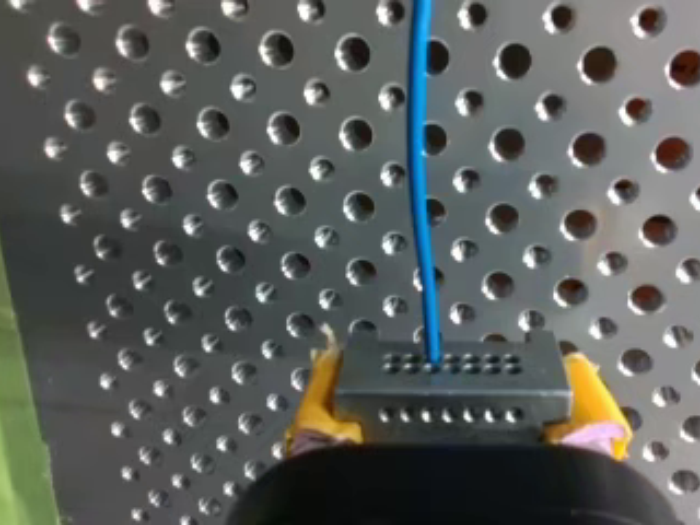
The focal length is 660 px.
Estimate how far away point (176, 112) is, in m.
0.180
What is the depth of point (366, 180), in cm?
17.9
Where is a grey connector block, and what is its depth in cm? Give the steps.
Location: (482, 399)
Endpoints: (337, 391), (569, 385)
Size in the image = √((569 − 337)² + (391 − 385)²) = 232 px
Real size ≈ 4.0 cm
Distance from the camera = focal length × real size ÷ size in the image = 660 × 4.0 ÷ 232 = 11.4 cm
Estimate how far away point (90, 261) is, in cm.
20.6
